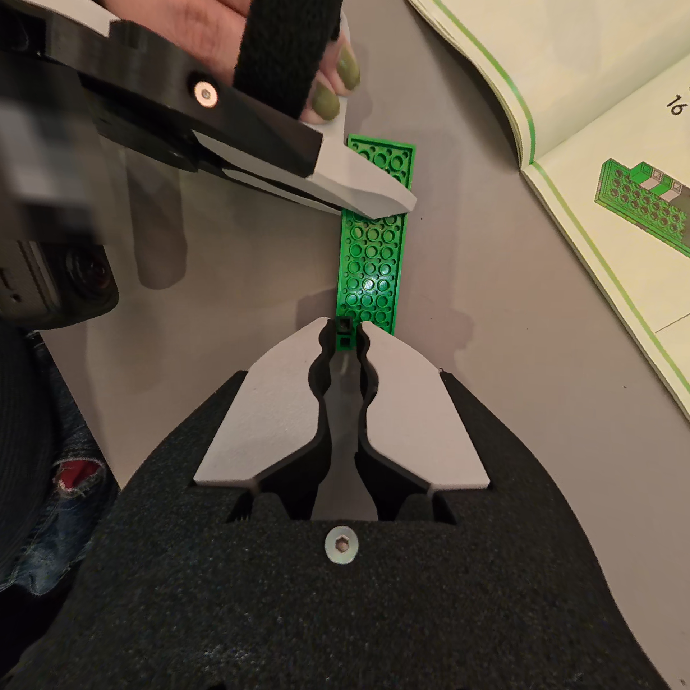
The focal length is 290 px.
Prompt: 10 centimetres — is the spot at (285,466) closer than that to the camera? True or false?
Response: True

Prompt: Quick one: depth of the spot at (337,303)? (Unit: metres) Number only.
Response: 0.147

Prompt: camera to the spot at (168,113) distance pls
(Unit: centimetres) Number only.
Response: 8.5

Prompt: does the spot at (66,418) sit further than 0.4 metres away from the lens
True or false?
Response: False

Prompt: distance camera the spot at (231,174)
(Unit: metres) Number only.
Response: 0.144

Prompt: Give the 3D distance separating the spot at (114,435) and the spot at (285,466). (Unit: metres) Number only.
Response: 0.197

